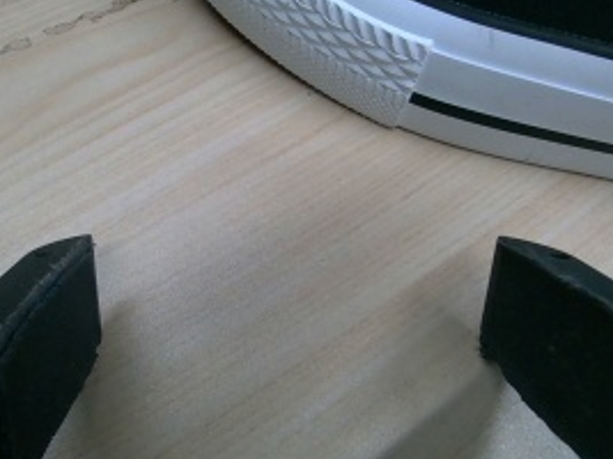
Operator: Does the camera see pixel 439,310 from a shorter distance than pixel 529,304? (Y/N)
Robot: N
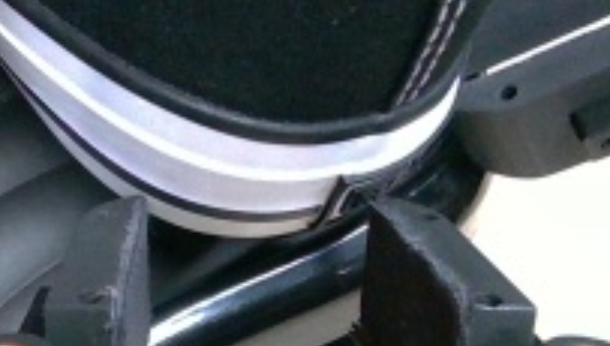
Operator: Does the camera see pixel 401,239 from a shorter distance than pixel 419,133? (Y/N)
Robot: Y
